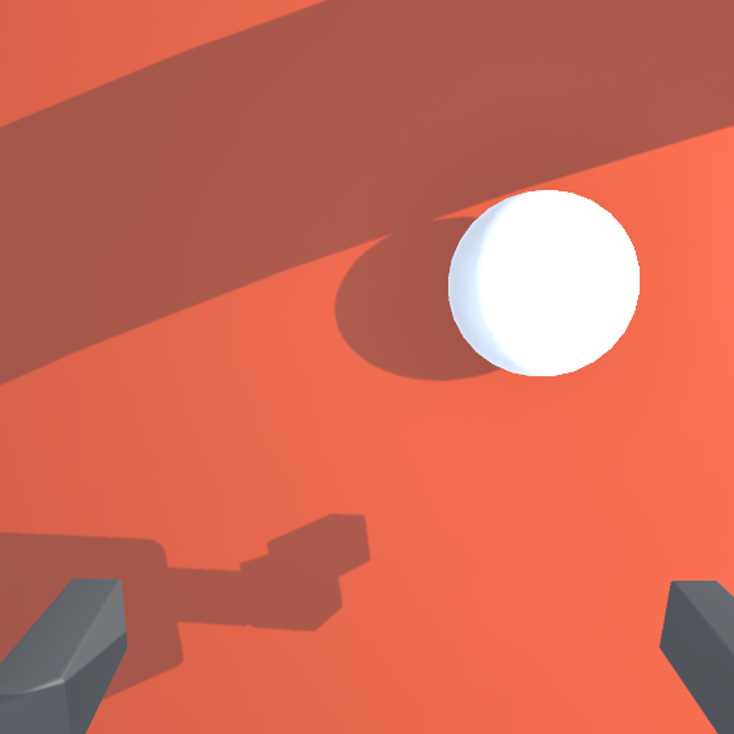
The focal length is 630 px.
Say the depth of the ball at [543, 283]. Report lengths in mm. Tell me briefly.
Roughly 146 mm from the viewpoint.
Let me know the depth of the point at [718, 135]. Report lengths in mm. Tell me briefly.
Maybe 179 mm.
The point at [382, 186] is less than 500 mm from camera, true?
Yep
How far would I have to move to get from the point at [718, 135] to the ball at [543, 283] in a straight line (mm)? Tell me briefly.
Approximately 82 mm.
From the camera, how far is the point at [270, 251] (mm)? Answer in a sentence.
It's roughly 211 mm from the lens.
